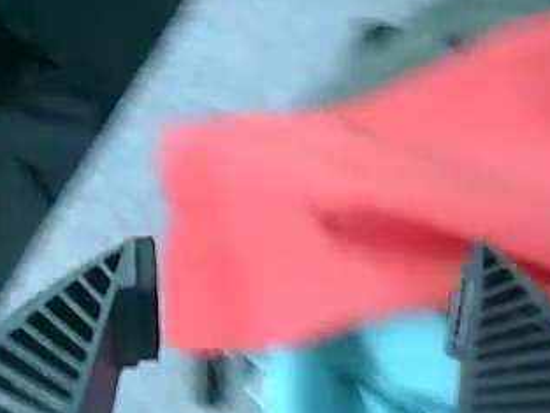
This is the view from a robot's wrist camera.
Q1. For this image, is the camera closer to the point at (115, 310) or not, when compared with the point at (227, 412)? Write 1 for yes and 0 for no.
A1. 1

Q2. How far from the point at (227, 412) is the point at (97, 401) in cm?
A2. 24.2

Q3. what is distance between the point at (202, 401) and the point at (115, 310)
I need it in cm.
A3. 23.9

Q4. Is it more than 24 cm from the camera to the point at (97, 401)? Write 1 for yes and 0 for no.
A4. 0

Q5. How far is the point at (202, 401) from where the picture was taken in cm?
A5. 34.2

